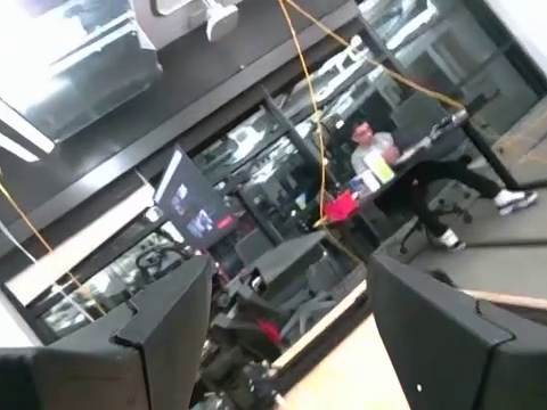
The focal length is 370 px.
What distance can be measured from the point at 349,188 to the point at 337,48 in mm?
2622

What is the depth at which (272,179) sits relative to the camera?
170.84 inches

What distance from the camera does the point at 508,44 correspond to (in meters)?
4.88

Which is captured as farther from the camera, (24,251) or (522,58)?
(522,58)

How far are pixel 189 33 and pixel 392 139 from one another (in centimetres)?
269.0

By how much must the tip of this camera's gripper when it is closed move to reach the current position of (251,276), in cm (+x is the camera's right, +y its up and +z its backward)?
(-4.5, -10.3, -52.3)

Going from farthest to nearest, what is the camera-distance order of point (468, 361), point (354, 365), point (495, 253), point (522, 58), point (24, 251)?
point (522, 58) → point (24, 251) → point (495, 253) → point (354, 365) → point (468, 361)

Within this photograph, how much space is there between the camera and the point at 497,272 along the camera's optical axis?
2.29 m

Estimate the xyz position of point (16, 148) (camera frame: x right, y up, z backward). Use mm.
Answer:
(-1620, 355, -2245)

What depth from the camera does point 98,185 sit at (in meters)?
3.68

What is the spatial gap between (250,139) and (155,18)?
1.61m

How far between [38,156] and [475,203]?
3.73 m

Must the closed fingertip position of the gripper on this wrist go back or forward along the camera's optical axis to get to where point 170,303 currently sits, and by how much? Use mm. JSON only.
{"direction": "back", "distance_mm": 37}

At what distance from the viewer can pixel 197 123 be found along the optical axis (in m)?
4.13

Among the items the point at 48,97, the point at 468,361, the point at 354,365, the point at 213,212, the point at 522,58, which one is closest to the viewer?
the point at 468,361

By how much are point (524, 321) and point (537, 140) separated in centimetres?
458.9

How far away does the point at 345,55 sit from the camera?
4.64 meters

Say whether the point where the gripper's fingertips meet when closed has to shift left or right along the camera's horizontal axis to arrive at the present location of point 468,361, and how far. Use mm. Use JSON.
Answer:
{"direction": "right", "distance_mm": 27}

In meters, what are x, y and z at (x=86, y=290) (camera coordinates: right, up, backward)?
(-1.864, -0.854, -3.576)

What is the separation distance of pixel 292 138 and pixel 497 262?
2623 millimetres

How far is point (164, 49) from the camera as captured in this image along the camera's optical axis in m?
4.13

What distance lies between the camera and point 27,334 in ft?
10.89

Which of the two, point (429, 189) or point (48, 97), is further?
point (429, 189)

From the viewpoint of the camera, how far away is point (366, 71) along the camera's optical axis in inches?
183.09

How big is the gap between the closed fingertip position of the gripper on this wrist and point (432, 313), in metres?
0.04

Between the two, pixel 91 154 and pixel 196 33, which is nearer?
pixel 91 154

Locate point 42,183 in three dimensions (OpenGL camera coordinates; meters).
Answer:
(-2.323, 0.212, -3.602)
